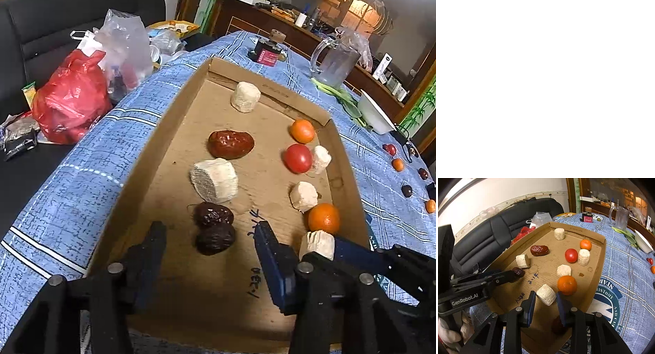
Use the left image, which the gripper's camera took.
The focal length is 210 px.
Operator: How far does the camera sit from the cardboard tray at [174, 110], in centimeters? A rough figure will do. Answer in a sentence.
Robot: The estimated depth of the cardboard tray at [174, 110] from the camera is 18 centimeters.
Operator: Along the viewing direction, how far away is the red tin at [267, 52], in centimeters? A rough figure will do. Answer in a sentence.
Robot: The estimated depth of the red tin at [267, 52] from the camera is 40 centimeters.
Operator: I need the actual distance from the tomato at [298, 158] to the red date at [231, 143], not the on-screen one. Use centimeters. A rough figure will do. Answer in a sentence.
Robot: The red date at [231, 143] lies at a distance from the tomato at [298, 158] of about 8 centimeters.
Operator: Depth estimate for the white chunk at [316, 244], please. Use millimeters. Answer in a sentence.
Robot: The white chunk at [316, 244] has a depth from the camera of 139 millimeters.
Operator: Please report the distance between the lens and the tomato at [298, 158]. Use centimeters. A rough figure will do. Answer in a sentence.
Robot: From the viewpoint of this photo, the tomato at [298, 158] is 21 centimeters away.
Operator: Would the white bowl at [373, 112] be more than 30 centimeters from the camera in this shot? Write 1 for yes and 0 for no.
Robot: 1
